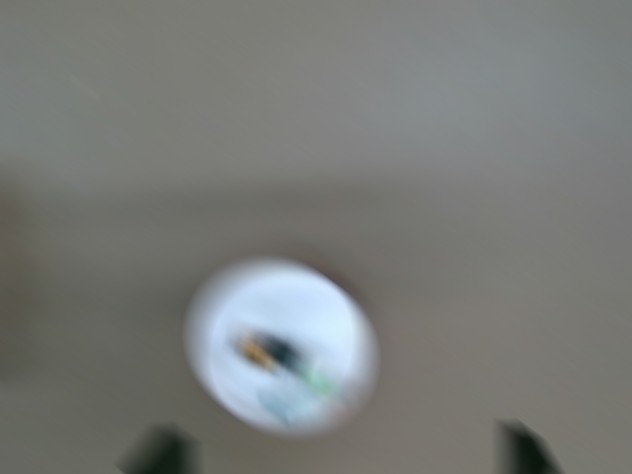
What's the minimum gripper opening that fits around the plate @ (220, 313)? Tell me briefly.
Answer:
The plate @ (220, 313): about 186 millimeters.
